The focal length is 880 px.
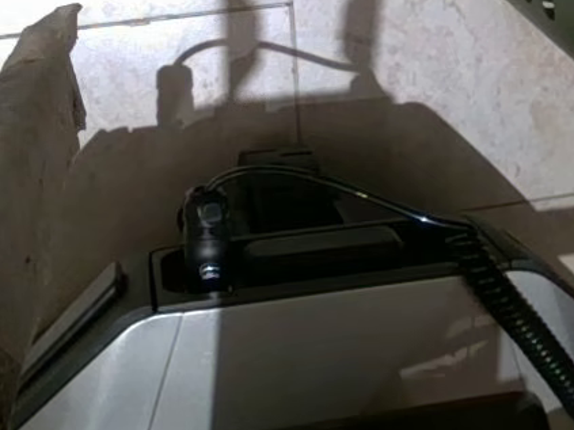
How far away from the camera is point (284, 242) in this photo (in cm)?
56.7

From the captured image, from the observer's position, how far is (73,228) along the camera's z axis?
764 millimetres

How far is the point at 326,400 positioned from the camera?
567mm

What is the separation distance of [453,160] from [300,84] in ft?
0.551

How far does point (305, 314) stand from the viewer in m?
0.536

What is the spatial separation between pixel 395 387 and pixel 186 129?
0.972 feet

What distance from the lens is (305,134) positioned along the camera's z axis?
0.777 meters

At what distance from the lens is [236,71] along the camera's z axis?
0.740 metres

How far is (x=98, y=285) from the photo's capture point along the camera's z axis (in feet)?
1.845

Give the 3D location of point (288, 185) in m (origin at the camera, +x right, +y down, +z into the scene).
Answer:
(0.000, -0.025, 0.694)

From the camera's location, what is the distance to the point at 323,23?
29.25 inches

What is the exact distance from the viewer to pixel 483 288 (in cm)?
55.0

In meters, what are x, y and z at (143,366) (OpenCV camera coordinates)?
(-0.086, 0.088, 0.529)

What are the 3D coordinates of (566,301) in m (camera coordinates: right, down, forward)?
(0.181, 0.055, 0.586)

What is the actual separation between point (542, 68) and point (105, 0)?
397 millimetres
